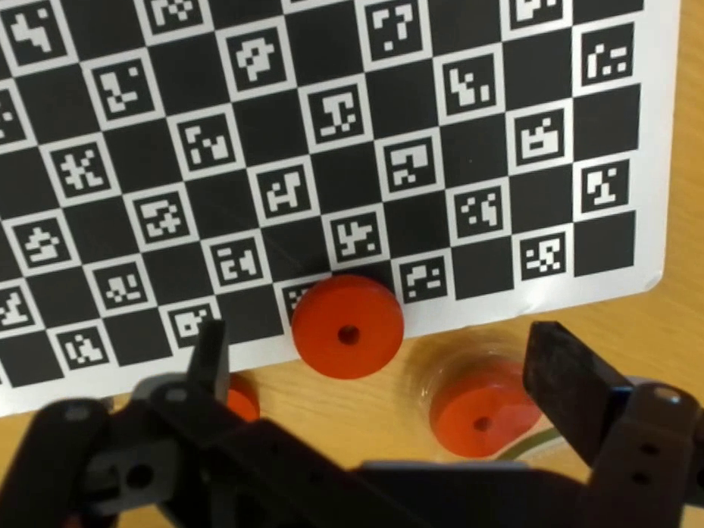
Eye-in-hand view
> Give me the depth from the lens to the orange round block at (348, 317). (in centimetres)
18.1
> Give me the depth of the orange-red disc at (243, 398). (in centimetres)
21.9
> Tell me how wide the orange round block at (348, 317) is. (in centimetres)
3.7
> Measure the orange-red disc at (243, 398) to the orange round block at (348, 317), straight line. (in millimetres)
64
